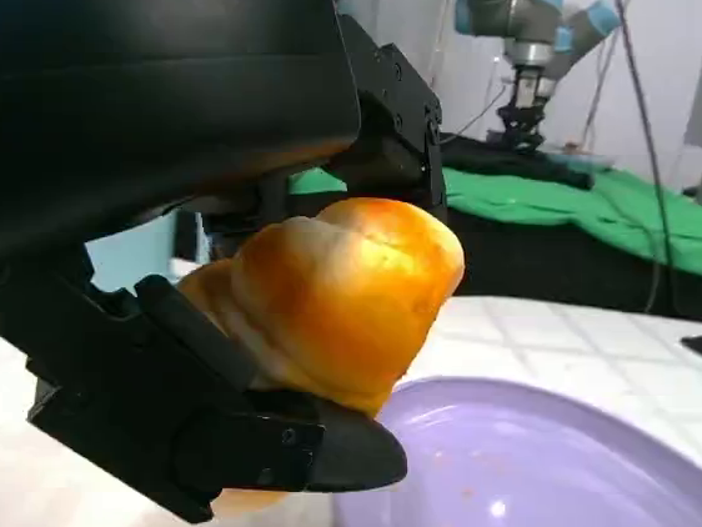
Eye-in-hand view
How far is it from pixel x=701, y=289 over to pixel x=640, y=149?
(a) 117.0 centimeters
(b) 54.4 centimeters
a
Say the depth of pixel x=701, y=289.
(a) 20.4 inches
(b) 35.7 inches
a
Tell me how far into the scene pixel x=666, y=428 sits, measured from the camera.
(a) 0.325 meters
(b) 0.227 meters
a
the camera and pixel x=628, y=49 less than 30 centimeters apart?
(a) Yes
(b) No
b
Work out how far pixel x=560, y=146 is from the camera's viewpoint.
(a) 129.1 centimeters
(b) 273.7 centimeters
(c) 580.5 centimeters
a
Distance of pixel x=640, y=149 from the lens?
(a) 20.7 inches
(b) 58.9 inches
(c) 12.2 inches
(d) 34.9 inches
b
